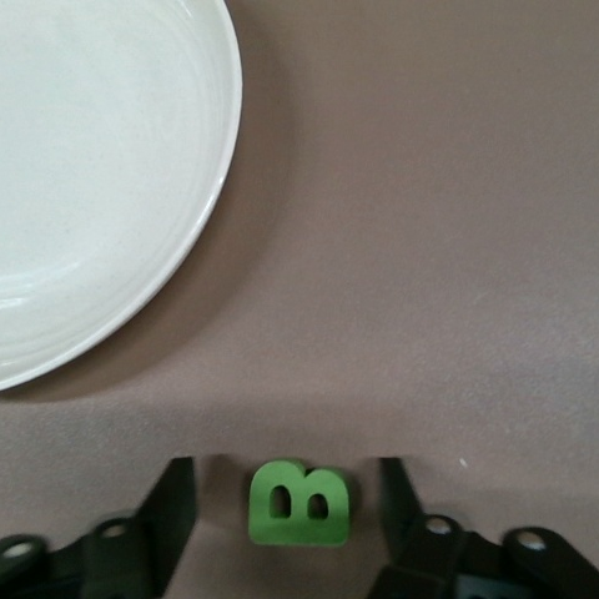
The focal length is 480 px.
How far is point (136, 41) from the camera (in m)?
0.194
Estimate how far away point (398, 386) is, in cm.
16.2
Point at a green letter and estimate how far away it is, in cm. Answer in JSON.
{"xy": [296, 508], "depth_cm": 15.1}
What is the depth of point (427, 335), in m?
0.164
